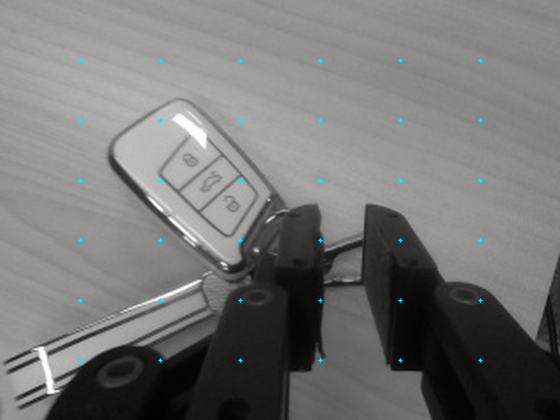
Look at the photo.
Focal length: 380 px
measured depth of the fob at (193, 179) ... 13.2 cm
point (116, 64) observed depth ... 16.0 cm
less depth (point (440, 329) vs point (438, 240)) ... point (440, 329)
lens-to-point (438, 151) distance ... 14.2 cm
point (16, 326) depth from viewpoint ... 15.1 cm
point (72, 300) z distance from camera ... 14.9 cm
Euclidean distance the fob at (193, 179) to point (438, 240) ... 9.1 cm
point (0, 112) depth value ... 16.3 cm
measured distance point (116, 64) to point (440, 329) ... 15.8 cm
